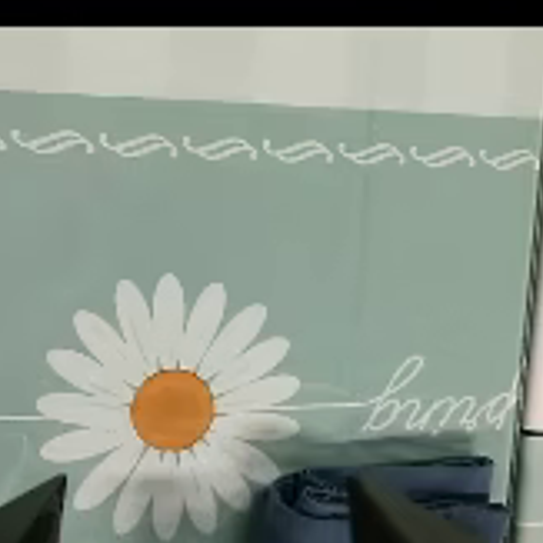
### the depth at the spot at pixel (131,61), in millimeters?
321 millimeters.

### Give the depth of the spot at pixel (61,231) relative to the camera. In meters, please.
0.317 meters.

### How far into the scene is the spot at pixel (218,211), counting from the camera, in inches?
13.3 inches.

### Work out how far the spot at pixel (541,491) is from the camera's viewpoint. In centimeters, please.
41.0 centimeters.

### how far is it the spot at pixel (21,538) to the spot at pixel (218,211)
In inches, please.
8.2 inches.

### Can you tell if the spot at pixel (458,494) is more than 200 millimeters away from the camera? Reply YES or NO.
YES.

